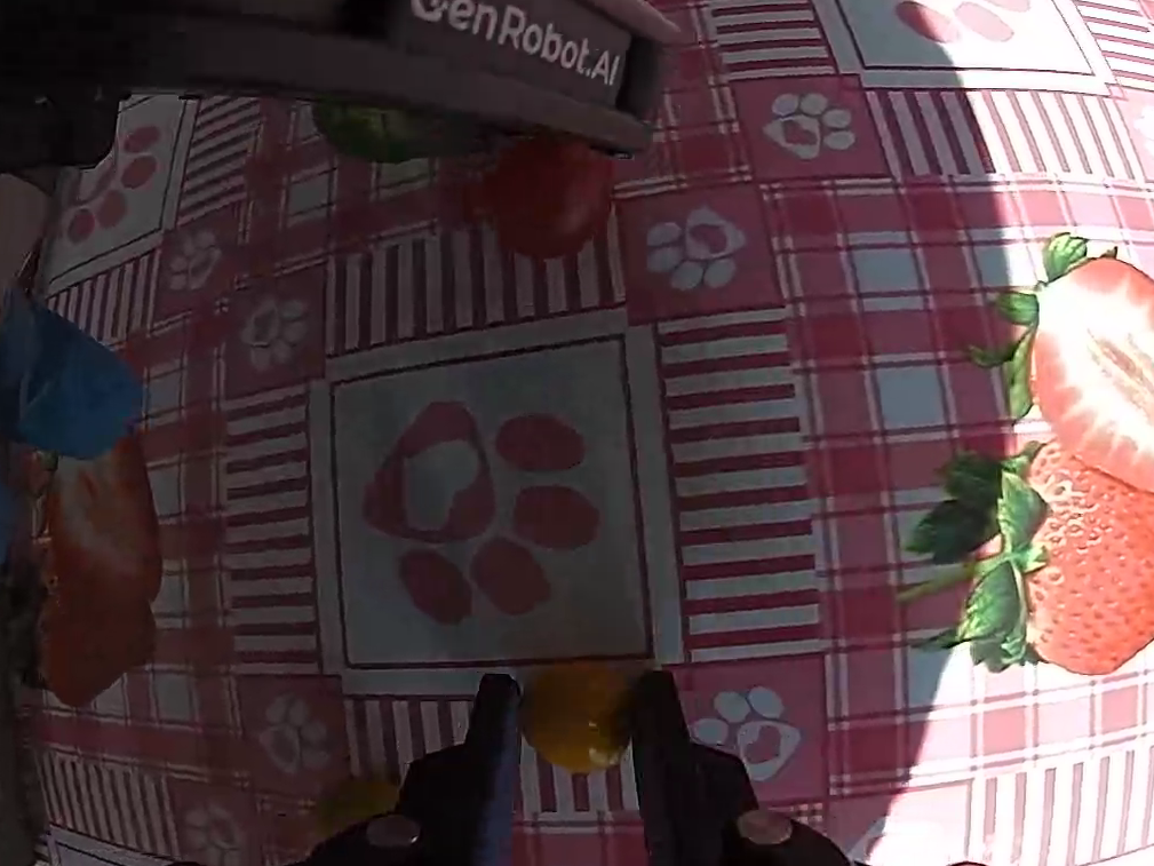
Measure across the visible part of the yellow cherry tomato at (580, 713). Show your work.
Physical size ≈ 2.0 cm
Endpoints: (577, 775), (584, 662)
Size in pixels = √((584 − 577)² + (775 − 662)²) = 113 px
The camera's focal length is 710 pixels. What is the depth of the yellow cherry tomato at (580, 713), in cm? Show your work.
Distance from the camera = focal length × physical size ÷ size in pixels = 710 × 2.0 ÷ 113 = 12.6 cm
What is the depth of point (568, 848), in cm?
12.7
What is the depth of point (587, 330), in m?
0.13
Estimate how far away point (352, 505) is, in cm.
14.3
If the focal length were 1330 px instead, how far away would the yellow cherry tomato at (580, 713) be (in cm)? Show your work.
Distance from the camera = focal length × physical size ÷ size in pixels = 1330 × 2.0 ÷ 113 = 23.5 cm
